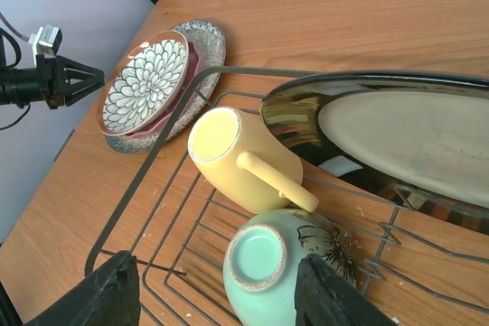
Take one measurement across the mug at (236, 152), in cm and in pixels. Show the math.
Real size ≈ 11.9 cm
Opposite edges: (200, 117), (287, 202)
Apparent size = √((287 − 200)² + (202 − 117)²) = 122 px
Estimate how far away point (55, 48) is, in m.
0.608
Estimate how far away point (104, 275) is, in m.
0.074
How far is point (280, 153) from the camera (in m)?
0.325
